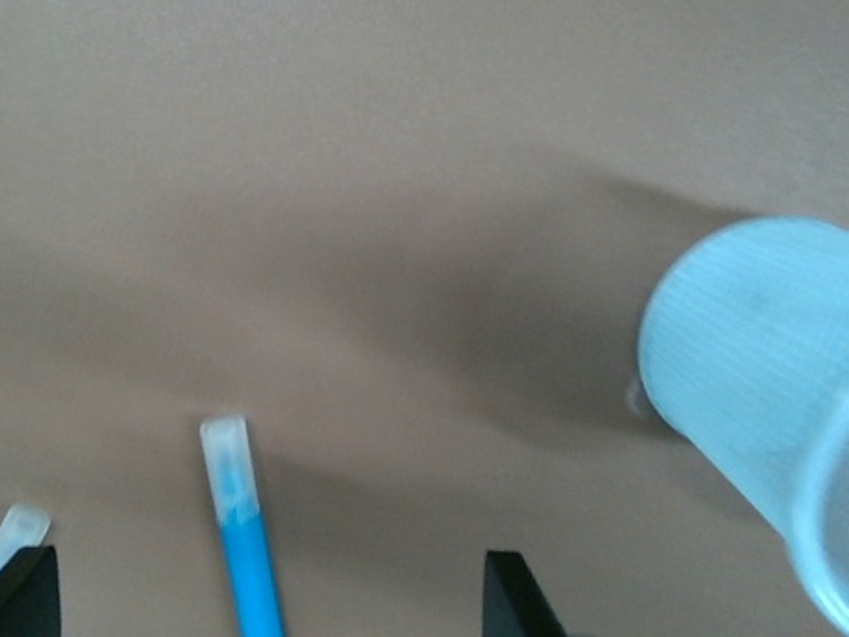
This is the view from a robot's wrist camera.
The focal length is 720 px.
The side of the gripper that the blue marker seen at (x=224, y=434) is on is the left.
Along the camera's viewing axis, the blue marker seen at (x=224, y=434) is 24.0 cm out.
